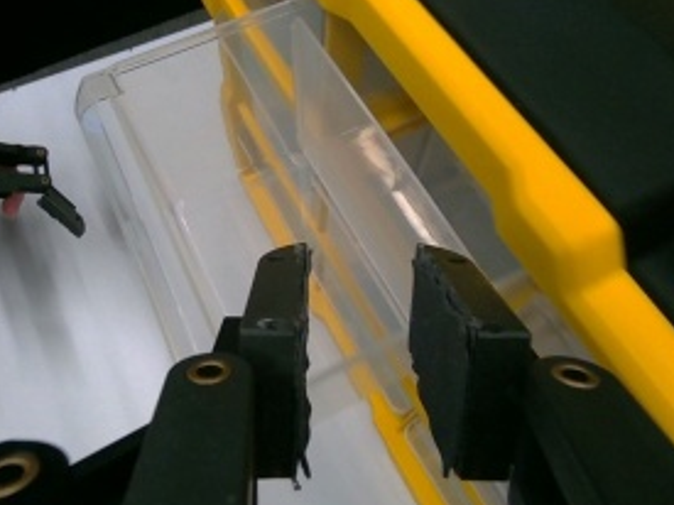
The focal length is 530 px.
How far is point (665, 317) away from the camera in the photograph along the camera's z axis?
121 millimetres

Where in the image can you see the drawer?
(160, 199)

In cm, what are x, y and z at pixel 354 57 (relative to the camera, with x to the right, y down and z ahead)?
(0.7, -7.9, 21.7)

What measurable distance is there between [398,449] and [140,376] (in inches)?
8.01

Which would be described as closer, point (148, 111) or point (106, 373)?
point (148, 111)

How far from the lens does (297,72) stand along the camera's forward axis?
20.0 centimetres

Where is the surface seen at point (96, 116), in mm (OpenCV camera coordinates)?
(-74, -42, 158)

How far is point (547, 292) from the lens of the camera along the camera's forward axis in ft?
0.416

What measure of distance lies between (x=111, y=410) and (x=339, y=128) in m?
0.318

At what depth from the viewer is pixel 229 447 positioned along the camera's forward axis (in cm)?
5.7

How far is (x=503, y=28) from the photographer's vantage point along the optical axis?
0.148 metres

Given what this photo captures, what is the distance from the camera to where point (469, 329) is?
7.7 cm

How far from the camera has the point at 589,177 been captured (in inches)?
4.92

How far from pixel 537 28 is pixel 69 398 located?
1.322 feet

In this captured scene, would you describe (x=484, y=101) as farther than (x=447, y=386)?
Yes

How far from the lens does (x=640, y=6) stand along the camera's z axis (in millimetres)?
176

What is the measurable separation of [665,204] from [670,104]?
30 mm

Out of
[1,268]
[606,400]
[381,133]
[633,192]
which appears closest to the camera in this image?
[606,400]
